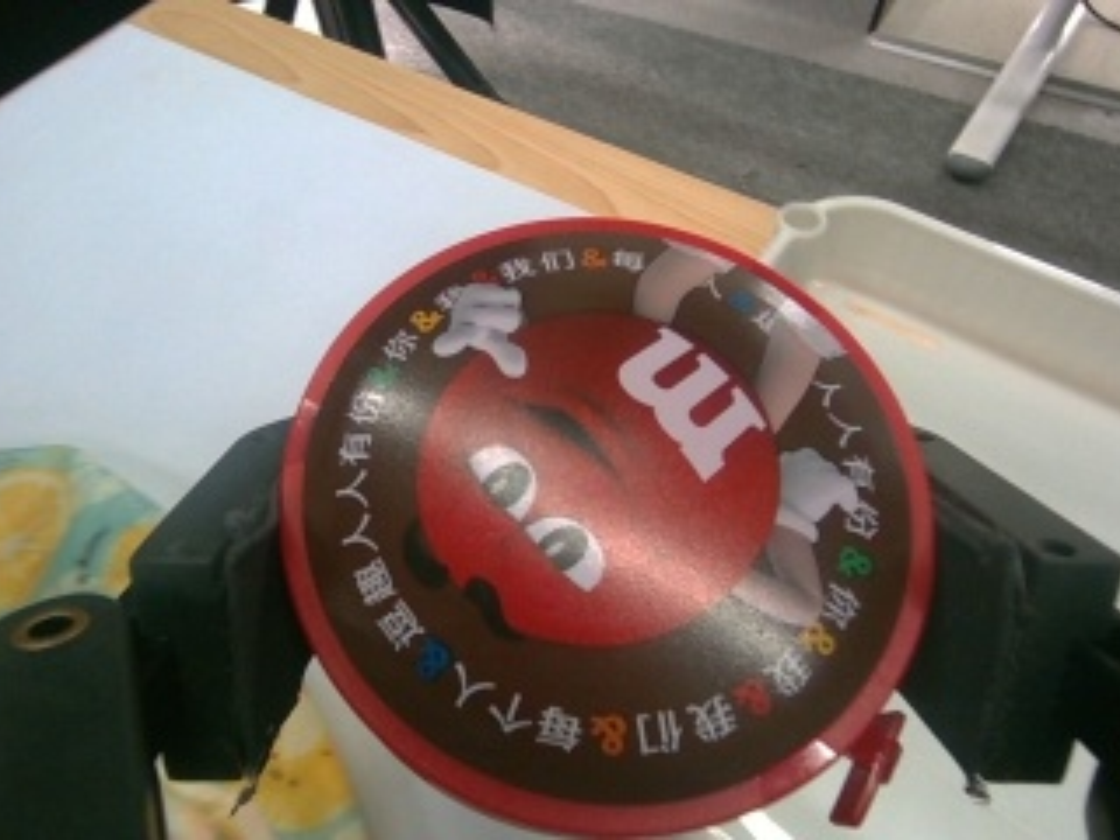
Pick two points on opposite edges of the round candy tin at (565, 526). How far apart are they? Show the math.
True span ≈ 6.5 cm
Opposite edges: (285, 526), (929, 526)
Span in the image = 929 − 285 = 644 px
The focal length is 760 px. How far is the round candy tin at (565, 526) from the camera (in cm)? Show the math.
Depth = focal length × true span / span in the image = 760 × 6.5 / 644 = 7.7 cm
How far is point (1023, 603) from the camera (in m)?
0.068
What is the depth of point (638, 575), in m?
0.075
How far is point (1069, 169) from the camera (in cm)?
123.5
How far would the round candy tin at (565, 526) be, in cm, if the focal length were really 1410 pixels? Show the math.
Depth = focal length × true span / span in the image = 1410 × 6.5 / 644 = 14.2 cm
